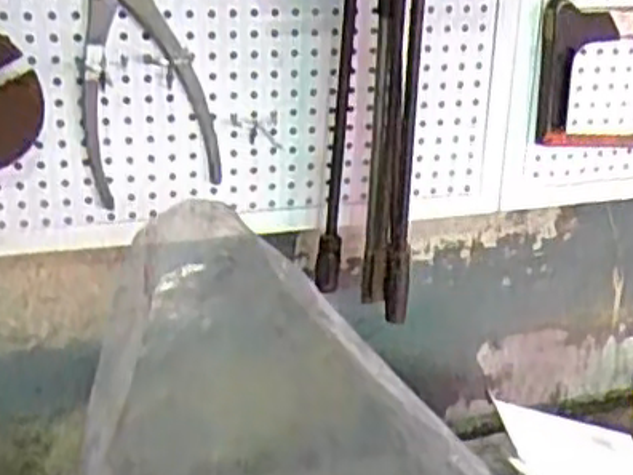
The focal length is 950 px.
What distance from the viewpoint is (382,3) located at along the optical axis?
2.310 ft

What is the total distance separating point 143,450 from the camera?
1.772 ft

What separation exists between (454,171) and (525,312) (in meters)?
0.226

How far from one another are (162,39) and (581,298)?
527 millimetres

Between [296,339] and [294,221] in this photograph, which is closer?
[296,339]

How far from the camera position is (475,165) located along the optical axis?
83.4 centimetres

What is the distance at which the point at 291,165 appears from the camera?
77.8cm

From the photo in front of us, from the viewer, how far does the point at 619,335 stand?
1.012 meters

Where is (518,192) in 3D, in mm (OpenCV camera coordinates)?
(187, -41, 867)

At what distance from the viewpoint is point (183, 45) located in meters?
0.717

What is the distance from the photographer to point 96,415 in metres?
0.423

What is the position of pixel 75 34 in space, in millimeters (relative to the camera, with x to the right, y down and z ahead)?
(-173, -147, 698)

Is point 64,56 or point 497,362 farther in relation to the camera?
point 497,362

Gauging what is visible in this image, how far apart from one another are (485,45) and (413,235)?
189mm

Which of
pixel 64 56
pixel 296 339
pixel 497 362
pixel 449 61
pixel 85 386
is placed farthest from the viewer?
pixel 497 362

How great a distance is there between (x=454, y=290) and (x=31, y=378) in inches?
15.78

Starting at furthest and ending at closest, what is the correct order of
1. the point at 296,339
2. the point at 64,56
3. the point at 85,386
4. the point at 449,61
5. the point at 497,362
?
1. the point at 497,362
2. the point at 85,386
3. the point at 449,61
4. the point at 64,56
5. the point at 296,339

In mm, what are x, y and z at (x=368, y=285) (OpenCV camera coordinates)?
(44, 40, 797)

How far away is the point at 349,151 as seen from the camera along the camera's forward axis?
0.796 m

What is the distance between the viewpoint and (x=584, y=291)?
0.982 metres

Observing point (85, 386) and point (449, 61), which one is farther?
point (85, 386)

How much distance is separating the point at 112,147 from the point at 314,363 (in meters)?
0.317
